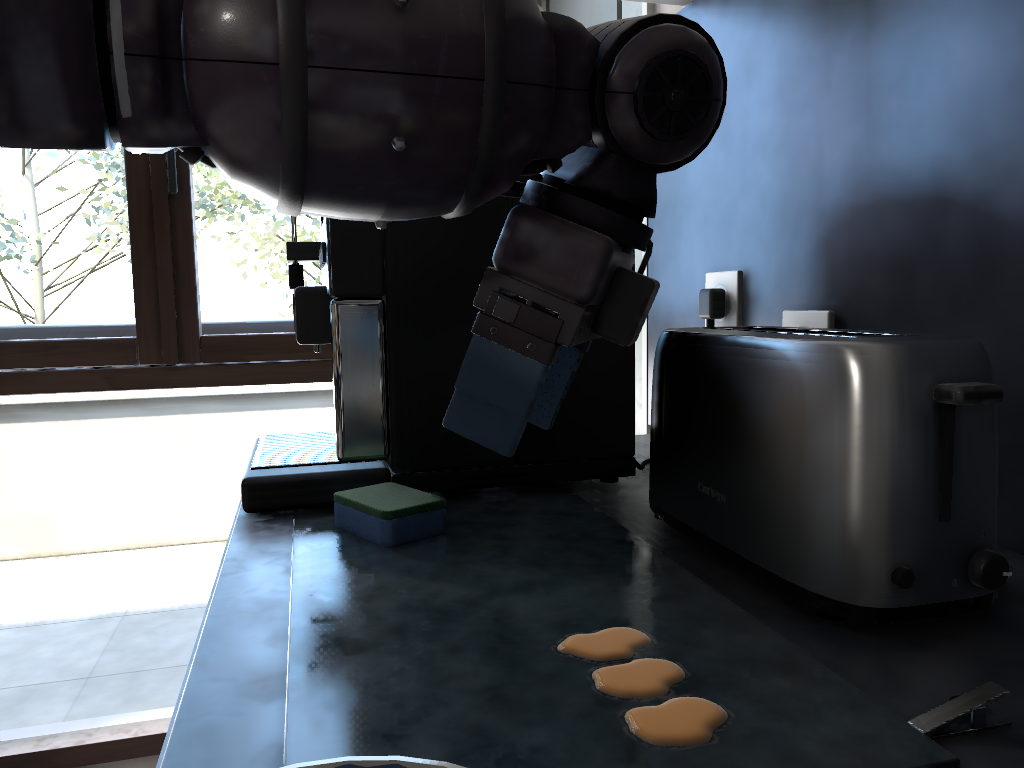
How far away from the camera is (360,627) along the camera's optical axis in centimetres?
49.5

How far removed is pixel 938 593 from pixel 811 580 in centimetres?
7.4

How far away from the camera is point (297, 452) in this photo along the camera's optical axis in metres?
0.887

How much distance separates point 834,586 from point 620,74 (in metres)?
0.341

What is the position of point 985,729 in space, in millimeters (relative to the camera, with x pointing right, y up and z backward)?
(226, -165, -373)

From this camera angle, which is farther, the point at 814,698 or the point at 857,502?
the point at 857,502

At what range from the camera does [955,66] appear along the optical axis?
26.11 inches

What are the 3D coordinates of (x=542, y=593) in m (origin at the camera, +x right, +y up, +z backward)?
(0.021, -0.147, -0.547)

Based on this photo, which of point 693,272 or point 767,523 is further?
point 693,272

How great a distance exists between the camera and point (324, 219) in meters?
0.813

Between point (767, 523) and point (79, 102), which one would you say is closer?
point (79, 102)

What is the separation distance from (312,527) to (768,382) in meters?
0.425

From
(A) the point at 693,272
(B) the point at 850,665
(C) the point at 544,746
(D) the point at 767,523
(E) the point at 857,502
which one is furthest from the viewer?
(A) the point at 693,272

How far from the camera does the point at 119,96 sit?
28.7 cm

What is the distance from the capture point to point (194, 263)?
165.8 centimetres

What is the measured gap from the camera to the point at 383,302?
2.611 feet

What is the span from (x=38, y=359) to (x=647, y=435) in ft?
4.106

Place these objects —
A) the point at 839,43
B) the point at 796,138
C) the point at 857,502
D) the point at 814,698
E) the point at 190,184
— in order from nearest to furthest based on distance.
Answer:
the point at 814,698, the point at 857,502, the point at 839,43, the point at 796,138, the point at 190,184

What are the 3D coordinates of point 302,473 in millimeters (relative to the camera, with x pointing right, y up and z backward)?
(-213, -91, -794)

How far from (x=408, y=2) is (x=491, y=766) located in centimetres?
31.6

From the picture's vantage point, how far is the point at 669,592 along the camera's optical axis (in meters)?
0.545

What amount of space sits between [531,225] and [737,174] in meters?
0.721

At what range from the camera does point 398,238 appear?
79.0 centimetres
